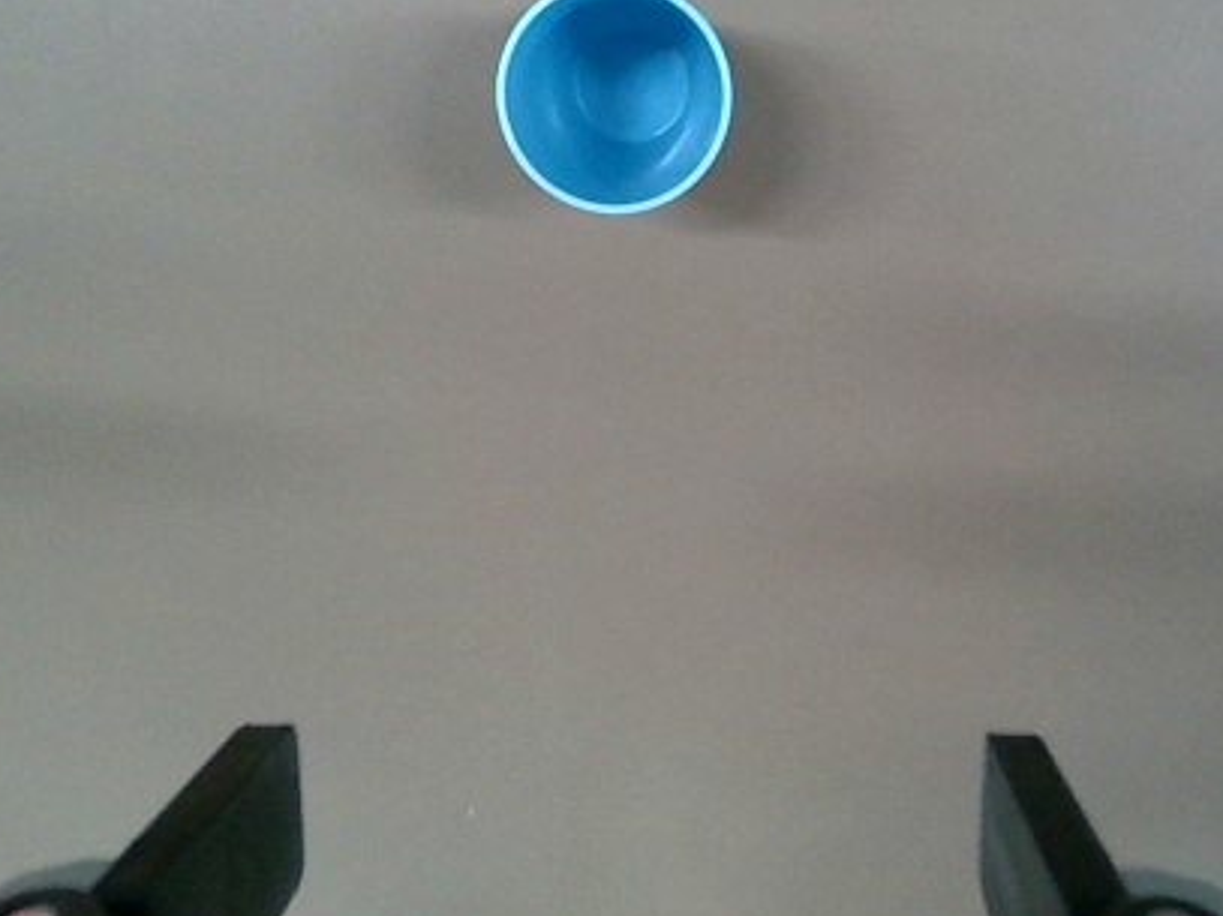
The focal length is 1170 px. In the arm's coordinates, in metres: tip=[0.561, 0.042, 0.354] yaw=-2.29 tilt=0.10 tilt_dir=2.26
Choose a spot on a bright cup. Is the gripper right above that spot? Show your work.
Bright cup: pixel (611, 85)
Spot straight below the gripper: (709, 296)
Offset right in the image ≈ -0.039 m
Offset up in the image ≈ 0.092 m
Image right, in the arm's axes = (cos(yaw), sin(yaw)) = (cos(-2.29), sin(-2.29)) = (-0.659, -0.752)
Image up, in the arm's axes = (-sin(yaw), cos(yaw)) = (0.752, -0.659)
Move = offset right · image right + offset up · image up = -0.039 · (-0.659, -0.752) + 0.092 · (0.752, -0.659) = (0.095, -0.031) m
Goal = tip + move = (0.561, 0.042) + (0.095, -0.031) = (0.656, 0.011) m
Distance to move = √(0.095² + (-0.031)²) = 0.100 m
Lined up (within 0.02 m)? 0.100 ≥ 0.02, so no
